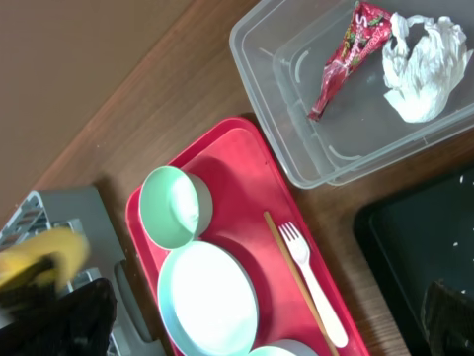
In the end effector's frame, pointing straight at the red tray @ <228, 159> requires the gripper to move down.
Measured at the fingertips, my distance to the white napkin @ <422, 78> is 28.0 centimetres.
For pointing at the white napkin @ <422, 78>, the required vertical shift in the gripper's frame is up.
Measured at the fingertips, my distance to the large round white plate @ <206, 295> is 41.9 centimetres.
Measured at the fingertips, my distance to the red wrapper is 33.0 centimetres.
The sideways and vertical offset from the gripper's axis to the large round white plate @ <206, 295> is 9.4 centimetres to the left and 28.8 centimetres down.
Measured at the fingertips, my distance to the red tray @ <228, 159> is 37.0 centimetres.
